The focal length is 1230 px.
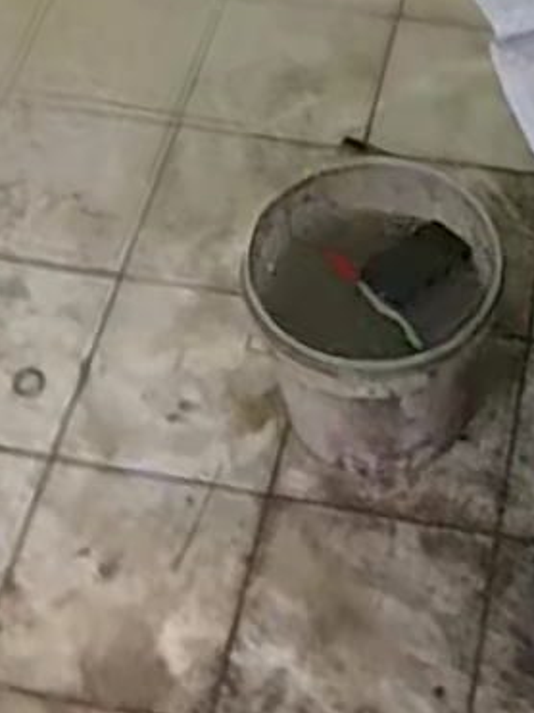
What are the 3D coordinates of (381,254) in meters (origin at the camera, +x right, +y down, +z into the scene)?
(0.148, -0.132, 1.581)

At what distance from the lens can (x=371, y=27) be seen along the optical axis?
2.228 meters

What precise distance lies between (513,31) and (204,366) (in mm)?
1064

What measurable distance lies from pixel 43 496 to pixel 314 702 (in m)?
0.474

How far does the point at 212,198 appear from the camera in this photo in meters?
1.977

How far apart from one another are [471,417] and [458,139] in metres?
0.732

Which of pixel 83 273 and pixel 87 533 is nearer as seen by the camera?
pixel 87 533

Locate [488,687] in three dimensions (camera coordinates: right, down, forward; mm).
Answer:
(272, 405, 1501)

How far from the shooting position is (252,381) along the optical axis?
1753 mm

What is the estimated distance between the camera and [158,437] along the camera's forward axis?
1752 millimetres

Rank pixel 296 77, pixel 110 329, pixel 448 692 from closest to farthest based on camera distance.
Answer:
pixel 448 692, pixel 110 329, pixel 296 77

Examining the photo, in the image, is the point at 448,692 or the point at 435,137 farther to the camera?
the point at 435,137

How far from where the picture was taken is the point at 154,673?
61.12 inches

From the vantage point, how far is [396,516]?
163.8 cm

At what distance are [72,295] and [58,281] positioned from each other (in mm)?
33

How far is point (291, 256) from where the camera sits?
1.612 metres

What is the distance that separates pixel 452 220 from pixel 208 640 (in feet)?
2.017

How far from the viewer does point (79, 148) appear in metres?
2.072

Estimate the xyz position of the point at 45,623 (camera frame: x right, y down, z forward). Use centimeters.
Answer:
(-28.1, 34.0, 161.0)

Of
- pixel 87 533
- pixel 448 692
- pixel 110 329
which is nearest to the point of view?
pixel 448 692

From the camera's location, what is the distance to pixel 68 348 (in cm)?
185.2

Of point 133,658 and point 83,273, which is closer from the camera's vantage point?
point 133,658

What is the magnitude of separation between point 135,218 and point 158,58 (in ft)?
1.293
